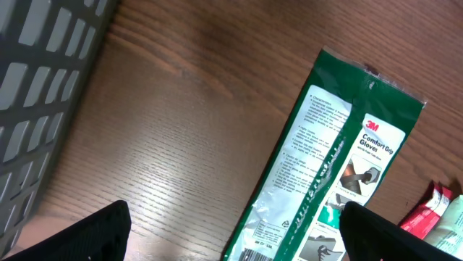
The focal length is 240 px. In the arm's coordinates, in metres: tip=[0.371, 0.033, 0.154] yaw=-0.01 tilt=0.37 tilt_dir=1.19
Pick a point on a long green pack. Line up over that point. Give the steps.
Long green pack: pixel (354, 115)
Going straight down, the gripper lands at: (211, 146)
Offset right in the picture ≈ 0.153 m
Offset up in the picture ≈ 0.035 m
Picture right, in the arm's axes = (cos(yaw), sin(yaw)) = (cos(-0.01), sin(-0.01)) = (1.000, -0.010)
Picture up, in the arm's axes = (-sin(yaw), cos(yaw)) = (0.010, 1.000)
Move = offset right · picture right + offset up · picture up = 0.153 · (1.000, -0.010) + 0.035 · (0.010, 1.000) = (0.153, 0.033) m
New position = tip + move = (0.371, 0.033) + (0.153, 0.033) = (0.524, 0.066) m
Length of the move = √(0.153² + 0.033²) = 0.157 m
Lined up already (within 0.02 m)? 0.157 ≥ 0.02, so no
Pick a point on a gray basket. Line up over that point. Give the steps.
Gray basket: pixel (52, 29)
Going straight down, the gripper lands at: (211, 146)
Offset right in the picture ≈ -0.097 m
Offset up in the picture ≈ 0.087 m
Picture right, in the arm's axes = (cos(yaw), sin(yaw)) = (cos(-0.01), sin(-0.01)) = (1.000, -0.010)
Picture up, in the arm's axes = (-sin(yaw), cos(yaw)) = (0.010, 1.000)
Move = offset right · picture right + offset up · picture up = -0.097 · (1.000, -0.010) + 0.087 · (0.010, 1.000) = (-0.096, 0.088) m
New position = tip + move = (0.371, 0.033) + (-0.096, 0.088) = (0.275, 0.121) m
Length of the move = √((-0.096)² + 0.088²) = 0.130 m
Lined up already (within 0.02 m)? 0.130 ≥ 0.02, so no
